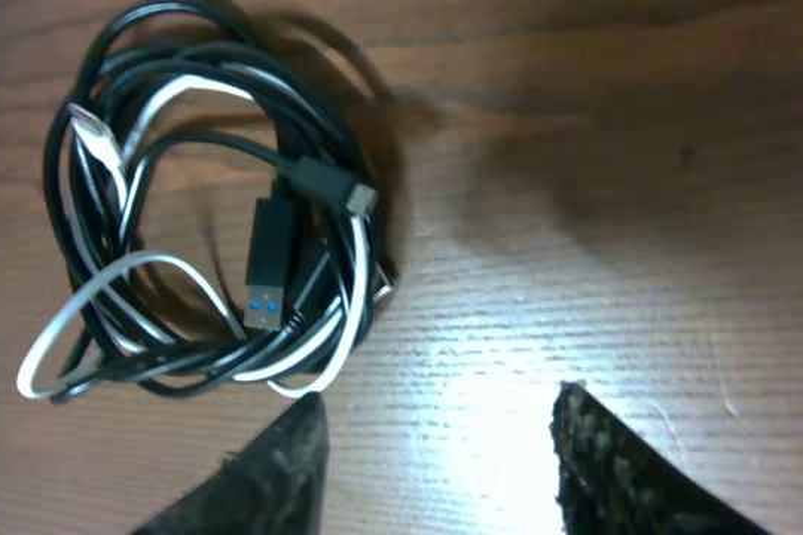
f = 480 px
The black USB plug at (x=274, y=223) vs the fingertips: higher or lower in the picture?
Higher

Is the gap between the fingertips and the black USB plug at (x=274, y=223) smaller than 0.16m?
Yes

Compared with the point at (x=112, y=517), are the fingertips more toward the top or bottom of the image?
Top

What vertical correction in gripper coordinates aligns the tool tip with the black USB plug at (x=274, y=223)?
Up 0.023m

